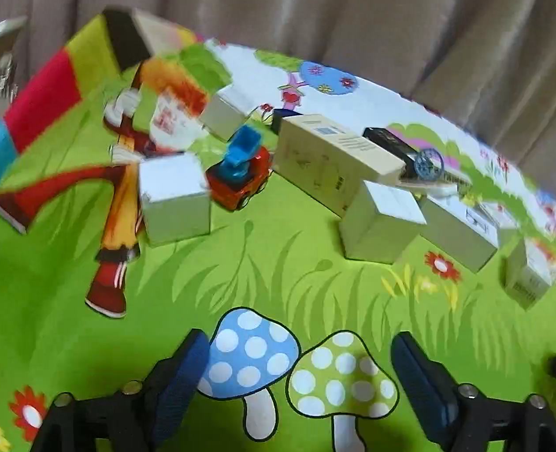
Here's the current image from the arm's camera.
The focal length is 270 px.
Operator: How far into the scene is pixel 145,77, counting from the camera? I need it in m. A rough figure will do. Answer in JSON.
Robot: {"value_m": 0.20}
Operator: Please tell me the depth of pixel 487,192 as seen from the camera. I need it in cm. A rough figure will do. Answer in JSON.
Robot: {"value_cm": 36}
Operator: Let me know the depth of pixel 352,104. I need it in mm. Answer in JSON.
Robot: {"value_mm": 393}
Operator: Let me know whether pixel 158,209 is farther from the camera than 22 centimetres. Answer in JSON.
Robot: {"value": false}
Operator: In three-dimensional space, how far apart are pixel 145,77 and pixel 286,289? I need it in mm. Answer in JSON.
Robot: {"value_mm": 220}
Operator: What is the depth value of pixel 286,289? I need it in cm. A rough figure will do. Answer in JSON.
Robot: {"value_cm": 15}
